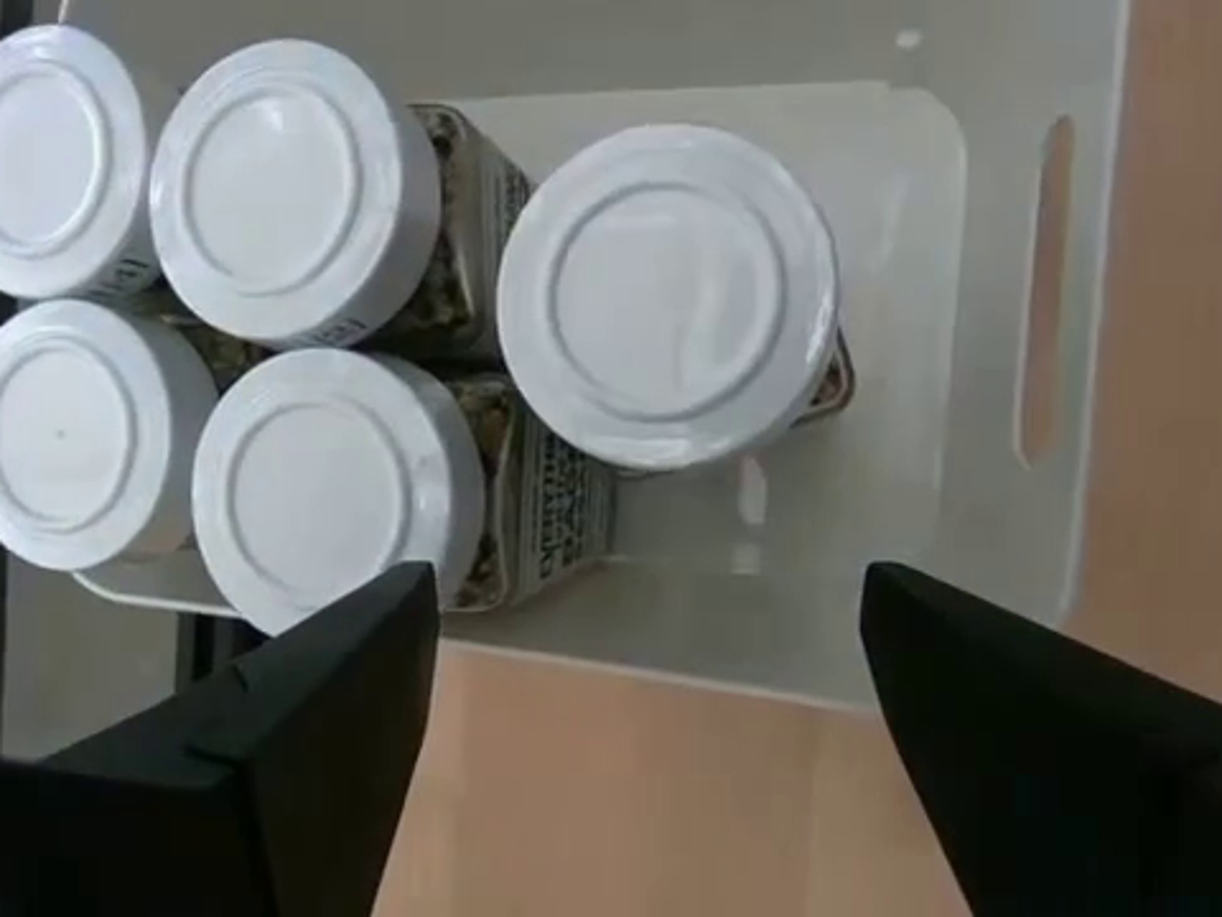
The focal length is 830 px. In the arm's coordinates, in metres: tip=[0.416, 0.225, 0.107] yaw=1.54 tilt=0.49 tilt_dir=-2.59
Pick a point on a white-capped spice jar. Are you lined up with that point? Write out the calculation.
White-capped spice jar: pixel (673, 263)
Going straight down, the gripper lands at: (734, 564)
Gap right in the picture ≈ 0.005 m (measured in the arm's xy plane; from this camera angle, the point appears left of the landing spot)
Gap up in the picture ≈ 0.043 m
Picture right, in the arm's axes = (cos(yaw), sin(yaw)) = (cos(1.54), sin(1.54)) = (0.031, 1.000)
Picture up, in the arm's axes = (-sin(yaw), cos(yaw)) = (-1.000, 0.031)
Move = gap right · picture right + gap up · picture up = 0.005 · (0.031, 1.000) + 0.043 · (-1.000, 0.031) = (-0.043, 0.006) m
Target = tip + move = (0.416, 0.225) + (-0.043, 0.006) = (0.373, 0.231) m
Length of the move = √((-0.043)² + 0.006²) = 0.043 m
Lined up (within 0.02 m)? 0.043 ≥ 0.02, so no
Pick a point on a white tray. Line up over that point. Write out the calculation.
White tray: pixel (716, 607)
Going straight down, the gripper lands at: (734, 564)
Gap right in the picture ≈ -0.006 m
Gap up in the picture ≈ -0.011 m
Picture right, in the arm's axes = (cos(yaw), sin(yaw)) = (cos(1.54), sin(1.54)) = (0.031, 1.000)
Picture up, in the arm's axes = (-sin(yaw), cos(yaw)) = (-1.000, 0.031)
Move = gap right · picture right + gap up · picture up = -0.006 · (0.031, 1.000) + (-0.011) · (-1.000, 0.031) = (0.011, -0.006) m
Target = tip + move = (0.416, 0.225) + (0.011, -0.006) = (0.427, 0.219) m
Length of the move = √(0.011² + (-0.006)²) = 0.013 m
Already lined up (within 0.02 m)? 0.013 < 0.02, so yes
